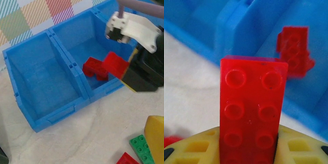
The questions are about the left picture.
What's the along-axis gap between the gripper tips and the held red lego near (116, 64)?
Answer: roughly 20.8 centimetres
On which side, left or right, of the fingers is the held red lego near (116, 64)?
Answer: right
